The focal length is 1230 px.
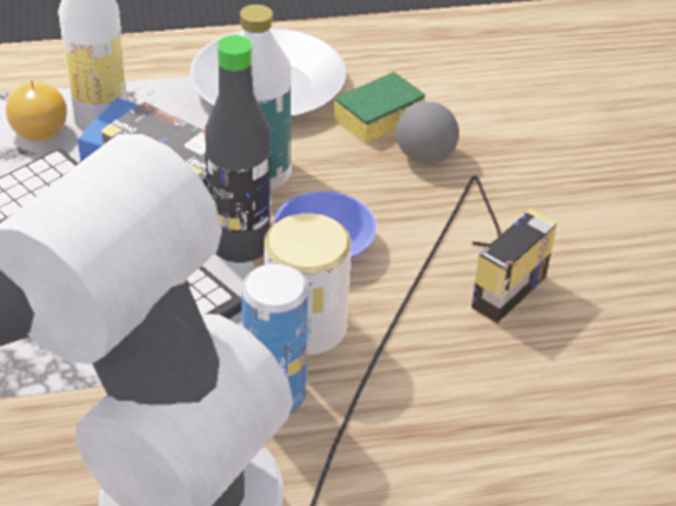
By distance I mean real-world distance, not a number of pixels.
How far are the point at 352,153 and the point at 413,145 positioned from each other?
8.0cm

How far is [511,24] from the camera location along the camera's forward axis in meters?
1.506

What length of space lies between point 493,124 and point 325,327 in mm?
396

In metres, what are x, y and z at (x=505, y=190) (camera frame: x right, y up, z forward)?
(0.174, 0.065, 1.273)

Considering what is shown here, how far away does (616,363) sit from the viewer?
1103 mm

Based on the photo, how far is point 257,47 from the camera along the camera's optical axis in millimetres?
1158

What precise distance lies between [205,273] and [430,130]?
281 mm

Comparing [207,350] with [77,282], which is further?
[207,350]

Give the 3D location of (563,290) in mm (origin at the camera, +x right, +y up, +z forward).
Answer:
(214, -35, 1169)

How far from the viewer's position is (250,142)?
1.087m

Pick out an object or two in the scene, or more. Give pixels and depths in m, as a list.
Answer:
- bottle (90,30): 1.230 m
- sponge (377,105): 1.321 m

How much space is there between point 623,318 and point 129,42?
2.214 feet

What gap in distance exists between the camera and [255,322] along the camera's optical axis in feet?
3.185

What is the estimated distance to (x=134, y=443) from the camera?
82.8 centimetres

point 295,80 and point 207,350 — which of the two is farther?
point 295,80

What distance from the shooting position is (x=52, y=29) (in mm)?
2783

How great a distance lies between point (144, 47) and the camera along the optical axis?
1445 mm
